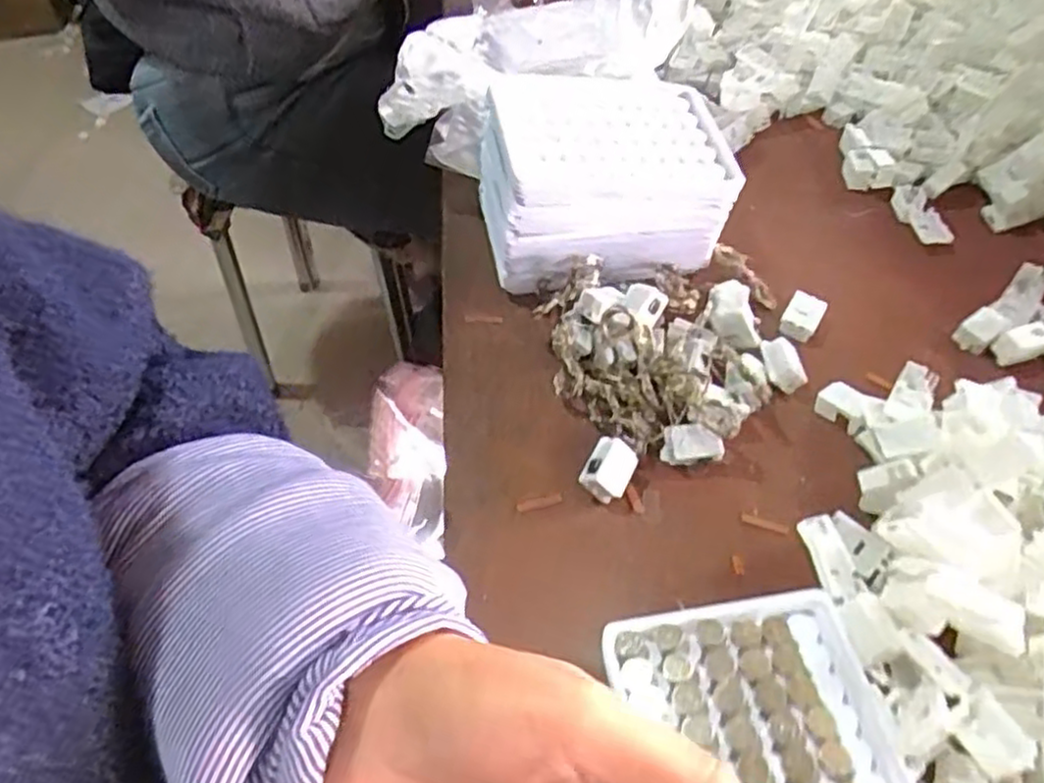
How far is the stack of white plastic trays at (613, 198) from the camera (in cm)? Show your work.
Opposite edges: (479, 184), (745, 184)
Real size ~ 16.0 cm
Size in pixels = 745 - 479 = 266 px
Focal length ~ 730 px
Depth = focal length * real size / size in pixels = 730 * 16.0 / 266 = 43.9 cm
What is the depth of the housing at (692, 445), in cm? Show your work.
Opposite edges: (659, 451), (724, 445)
Real size ~ 3.2 cm
Size in pixels = sqrt((724 - 659)**2 + (451 - 445)**2) = 65 px
Depth = focal length * real size / size in pixels = 730 * 3.2 / 65 = 35.9 cm
